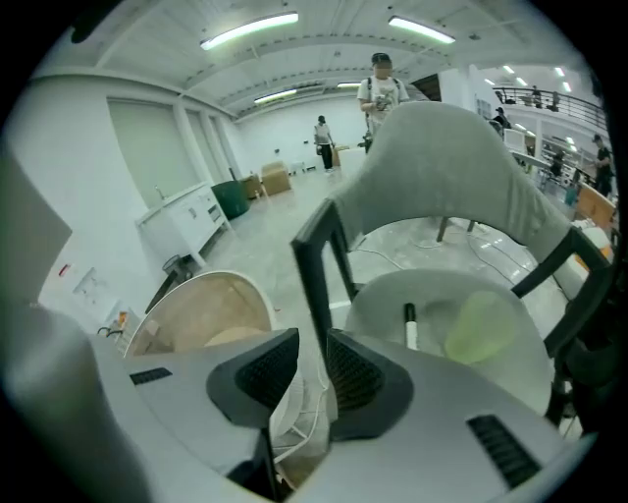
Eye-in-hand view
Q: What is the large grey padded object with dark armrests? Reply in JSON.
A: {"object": "chair"}
Q: Distance of the black-and-white marker seen at (412, 324) from the lens? A rough figure will do.
A: around 0.2 m
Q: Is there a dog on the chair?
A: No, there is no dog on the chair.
Q: Nearer to camera: the spot at pixel (294, 180), or the spot at pixel (366, 140)?
A: the spot at pixel (366, 140)
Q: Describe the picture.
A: A gripper is in front of a grey chair holding a marker and a pale yellow-green translucent item, in a large white room with people in the background.
Q: What's the distance to the grey chair seat seen at (392, 294) from the camera position? A rough figure will do.
A: around 0.3 m
Q: Work out how far the spot at pixel (245, 233) is from the camera's viewpoint. A rough figure will do.
A: around 1.8 m
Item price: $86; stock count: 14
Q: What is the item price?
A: $86
